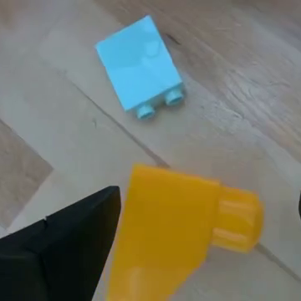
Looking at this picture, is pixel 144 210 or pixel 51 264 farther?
pixel 144 210

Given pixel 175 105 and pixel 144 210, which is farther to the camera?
pixel 175 105

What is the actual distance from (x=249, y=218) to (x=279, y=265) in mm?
42

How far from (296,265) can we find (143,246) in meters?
0.076

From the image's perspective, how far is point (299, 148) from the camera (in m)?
0.126

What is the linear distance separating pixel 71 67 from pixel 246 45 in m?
0.098

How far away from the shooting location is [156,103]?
13.8 cm

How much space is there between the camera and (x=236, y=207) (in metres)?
0.107

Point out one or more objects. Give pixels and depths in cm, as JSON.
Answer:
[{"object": "orange block", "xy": [178, 230], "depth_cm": 10.9}]

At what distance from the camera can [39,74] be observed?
0.167m

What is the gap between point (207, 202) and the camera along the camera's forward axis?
0.353ft

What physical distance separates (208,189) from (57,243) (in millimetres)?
61

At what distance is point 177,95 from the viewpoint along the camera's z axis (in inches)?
5.24

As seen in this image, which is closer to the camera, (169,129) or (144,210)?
(144,210)

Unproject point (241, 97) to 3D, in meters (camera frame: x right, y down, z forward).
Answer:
(0.047, -0.027, 0.135)

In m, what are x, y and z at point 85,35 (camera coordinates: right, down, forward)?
(-0.036, -0.065, 0.161)

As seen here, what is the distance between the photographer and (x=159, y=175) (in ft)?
0.372

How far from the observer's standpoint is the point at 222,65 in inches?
5.47
